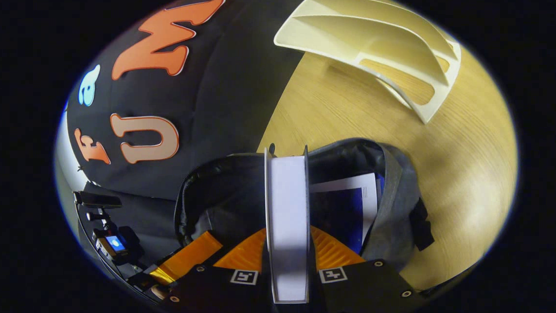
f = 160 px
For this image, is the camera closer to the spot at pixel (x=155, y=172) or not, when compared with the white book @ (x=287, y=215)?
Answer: no
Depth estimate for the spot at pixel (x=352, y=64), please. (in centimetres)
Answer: approximately 12 centimetres
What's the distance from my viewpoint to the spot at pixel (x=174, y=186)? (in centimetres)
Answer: approximately 72 centimetres
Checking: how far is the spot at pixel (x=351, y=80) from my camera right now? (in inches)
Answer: approximately 11 inches
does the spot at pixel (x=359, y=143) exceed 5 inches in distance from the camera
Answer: yes
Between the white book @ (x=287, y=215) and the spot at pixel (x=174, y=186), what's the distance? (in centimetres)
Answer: approximately 86 centimetres
